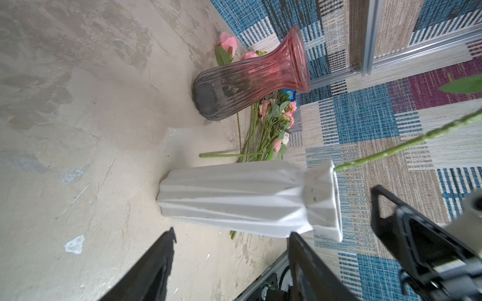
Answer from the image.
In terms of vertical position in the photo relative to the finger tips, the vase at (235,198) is further up.
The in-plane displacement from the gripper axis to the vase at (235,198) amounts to 0.5 centimetres to the right and 4.3 centimetres down.
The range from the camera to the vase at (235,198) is 18.4 centimetres.
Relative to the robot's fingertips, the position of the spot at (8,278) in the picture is lower.
